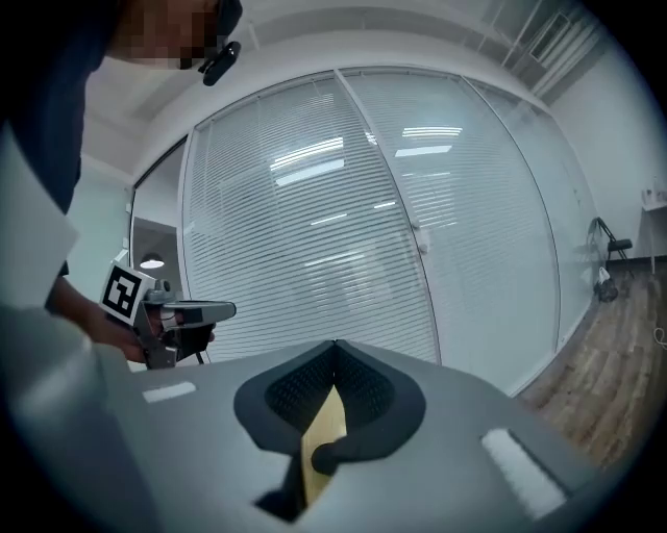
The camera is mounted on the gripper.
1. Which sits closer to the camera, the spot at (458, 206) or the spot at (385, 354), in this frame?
spot at (385, 354)
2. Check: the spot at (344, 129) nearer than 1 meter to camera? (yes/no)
yes
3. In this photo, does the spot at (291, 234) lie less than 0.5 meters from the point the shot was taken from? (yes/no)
no
